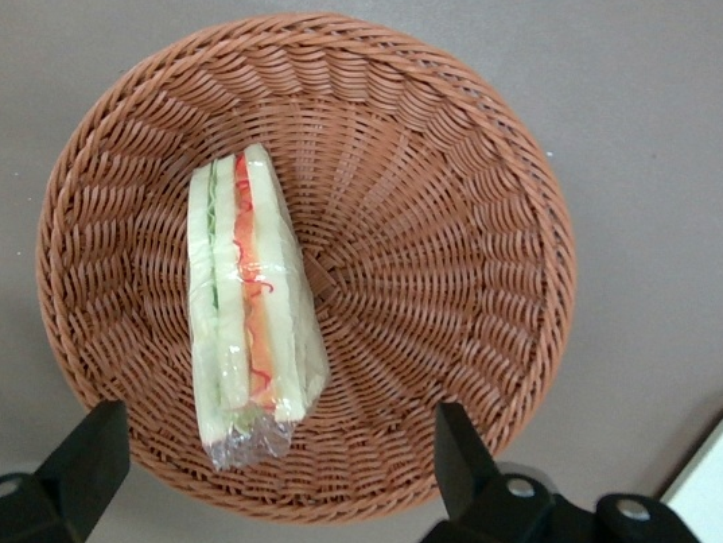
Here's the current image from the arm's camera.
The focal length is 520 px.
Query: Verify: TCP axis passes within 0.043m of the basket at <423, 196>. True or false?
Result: False
